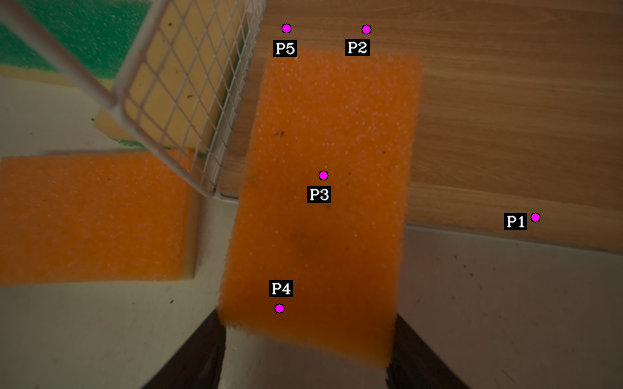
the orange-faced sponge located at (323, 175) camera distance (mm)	90
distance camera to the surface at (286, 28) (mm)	166
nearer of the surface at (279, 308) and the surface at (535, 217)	surface at (279, 308)
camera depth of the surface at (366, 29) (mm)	165
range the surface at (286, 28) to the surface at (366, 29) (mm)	61
